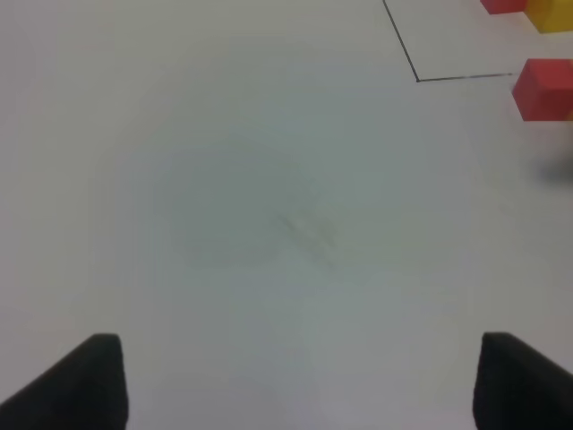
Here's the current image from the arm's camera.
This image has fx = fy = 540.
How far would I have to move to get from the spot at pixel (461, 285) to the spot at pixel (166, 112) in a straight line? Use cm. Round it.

Straight line: 29 cm.

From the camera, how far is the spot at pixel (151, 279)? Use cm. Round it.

Around 39 cm.

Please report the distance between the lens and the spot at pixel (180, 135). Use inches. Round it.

The depth is 18 in.

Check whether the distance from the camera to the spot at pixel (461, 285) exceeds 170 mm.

yep

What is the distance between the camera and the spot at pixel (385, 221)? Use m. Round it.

I'd estimate 0.43 m.

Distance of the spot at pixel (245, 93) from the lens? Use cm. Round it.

About 51 cm.

